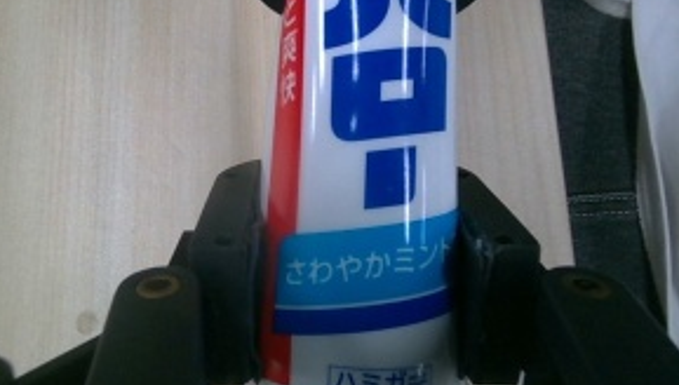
(1) How long would a straight line from pixel (466, 313) to pixel (29, 118) be, in inches? A rough figure will do. Number only.
Solution: 6
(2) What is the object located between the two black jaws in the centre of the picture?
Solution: It is a tube of toothpaste.
(3) Is the tube at (384, 97) more in the foreground than pixel (29, 118)? Reply YES or NO.
Solution: YES
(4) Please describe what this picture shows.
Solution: A white, red and blue tube with Japanese text is held between the black jaws of a gripper, above a pale wood-grain surface.
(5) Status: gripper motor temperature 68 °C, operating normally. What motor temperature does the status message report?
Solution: 68 °C
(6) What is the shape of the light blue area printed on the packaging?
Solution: A roughly rectangular band
